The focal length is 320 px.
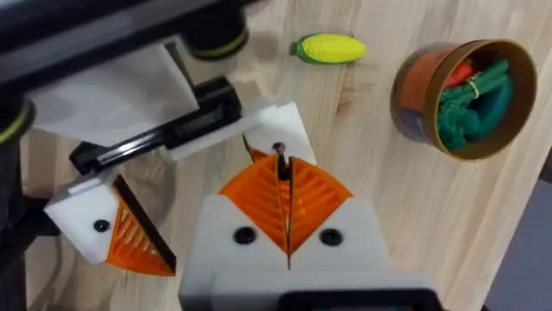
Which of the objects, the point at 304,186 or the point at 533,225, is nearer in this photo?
the point at 304,186

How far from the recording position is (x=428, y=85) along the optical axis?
354 millimetres

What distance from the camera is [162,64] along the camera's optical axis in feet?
0.423

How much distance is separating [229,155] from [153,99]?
0.257 metres

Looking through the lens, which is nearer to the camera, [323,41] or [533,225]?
[323,41]

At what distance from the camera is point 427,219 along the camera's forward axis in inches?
20.39

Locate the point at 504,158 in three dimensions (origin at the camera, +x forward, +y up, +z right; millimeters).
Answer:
(518, -13, 371)

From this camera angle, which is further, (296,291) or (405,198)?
(405,198)

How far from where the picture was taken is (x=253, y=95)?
387 mm

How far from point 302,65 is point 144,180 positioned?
0.787 ft

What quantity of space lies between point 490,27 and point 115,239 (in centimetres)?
51.7

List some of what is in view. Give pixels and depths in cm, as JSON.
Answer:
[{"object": "orange bucket", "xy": [414, 95], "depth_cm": 37.7}, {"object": "yellow-green vegetable", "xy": [329, 49], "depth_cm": 35.9}, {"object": "thin black screw", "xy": [279, 155], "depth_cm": 19.1}]

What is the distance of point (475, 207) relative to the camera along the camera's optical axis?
0.535m

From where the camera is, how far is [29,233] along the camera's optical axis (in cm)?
32.8

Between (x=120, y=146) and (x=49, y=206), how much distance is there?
0.066 metres

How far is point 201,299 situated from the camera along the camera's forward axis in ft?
0.375

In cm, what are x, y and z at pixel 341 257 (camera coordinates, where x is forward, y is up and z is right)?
(12.5, -4.2, 2.5)

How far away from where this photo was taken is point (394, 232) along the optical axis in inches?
20.05
